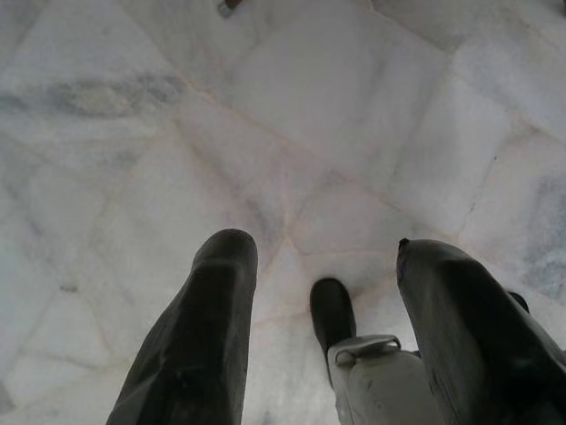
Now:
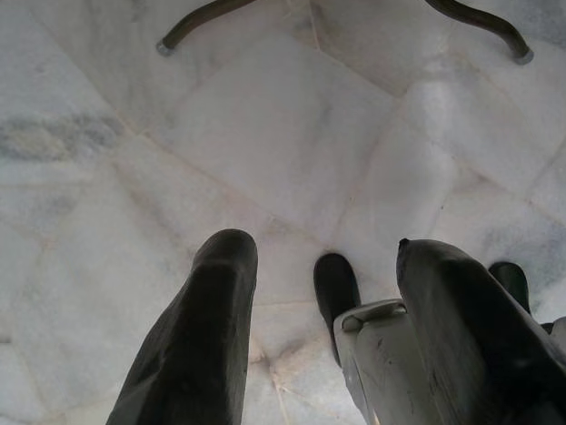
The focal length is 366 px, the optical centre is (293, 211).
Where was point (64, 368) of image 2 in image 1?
[128, 315]
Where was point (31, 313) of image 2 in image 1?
[96, 262]
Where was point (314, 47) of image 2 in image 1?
[368, 7]
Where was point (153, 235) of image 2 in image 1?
[214, 186]
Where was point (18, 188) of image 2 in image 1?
[85, 144]
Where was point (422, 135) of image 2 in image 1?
[474, 89]
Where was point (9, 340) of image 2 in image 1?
[76, 289]
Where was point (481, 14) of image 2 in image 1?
out of view
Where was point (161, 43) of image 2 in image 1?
[222, 3]
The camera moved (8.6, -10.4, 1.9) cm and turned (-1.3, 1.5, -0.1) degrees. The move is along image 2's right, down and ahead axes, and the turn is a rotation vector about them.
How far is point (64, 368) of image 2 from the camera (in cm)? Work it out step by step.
Same point in image 1: (128, 315)
Lens distortion: small
Without the rotation = (128, 315) rotated by (1.3, -1.5, 0.1) degrees = (117, 307)
Disparity in y = 307 − 368 = -61 px
Pixels from centre = 307 − 211 = 96 px
Depth = (focal length × move down − pixels from centre × move ahead) ÷ disparity = (366 × (-10.4) − 96 × 1.9) ÷ (-61) = (-3806.4 − 182.4) ÷ (-61) = -3988.8 ÷ (-61) = 65.4 cm
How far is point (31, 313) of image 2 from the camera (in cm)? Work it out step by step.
Same point in image 1: (96, 262)
Lens distortion: small
Without the rotation = (96, 262) rotated by (1.3, -1.5, 0.1) degrees = (84, 254)
Disparity in y = 254 − 313 = -59 px
Pixels from centre = 254 − 211 = 43 px
Depth = (focal length × move down − pixels from centre × move ahead) ÷ disparity = (366 × (-10.4) − 43 × 1.9) ÷ (-59) = (-3806.4 − 81.7) ÷ (-59) = -3888.1 ÷ (-59) = 65.9 cm
